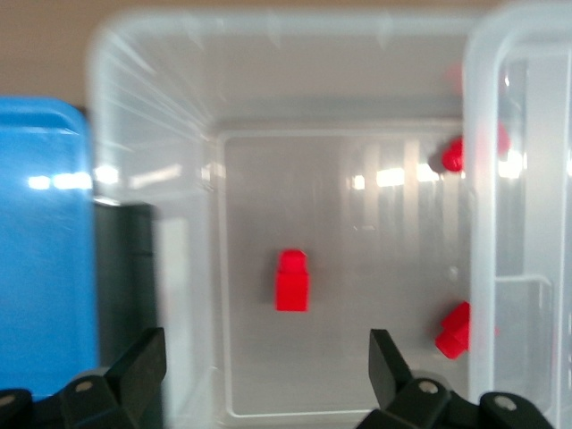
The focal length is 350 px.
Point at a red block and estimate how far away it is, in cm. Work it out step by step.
Pixel: (291, 280)
Edge pixels: (292, 249), (292, 311)
Apparent size = 311 - 249 = 62 px
True size ≈ 6.0 cm
Depth = focal length * true size / apparent size = 350 * 6.0 / 62 = 33.9 cm
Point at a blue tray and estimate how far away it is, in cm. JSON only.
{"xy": [39, 250], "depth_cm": 35.8}
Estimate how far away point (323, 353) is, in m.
0.379
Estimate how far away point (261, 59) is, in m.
0.215
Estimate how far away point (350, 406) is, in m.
0.384
